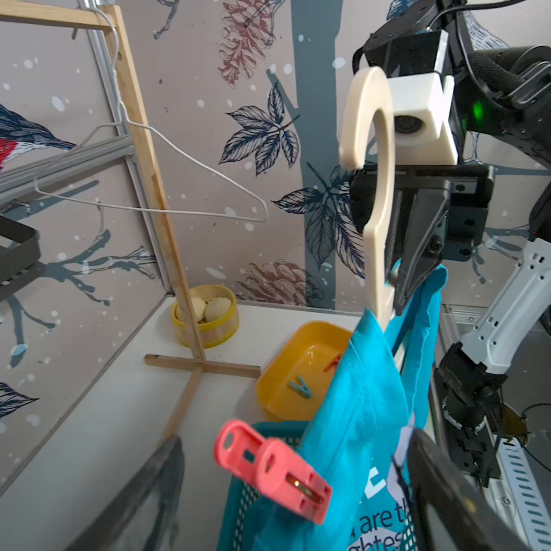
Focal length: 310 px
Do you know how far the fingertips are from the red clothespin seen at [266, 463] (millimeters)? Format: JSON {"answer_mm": 10}
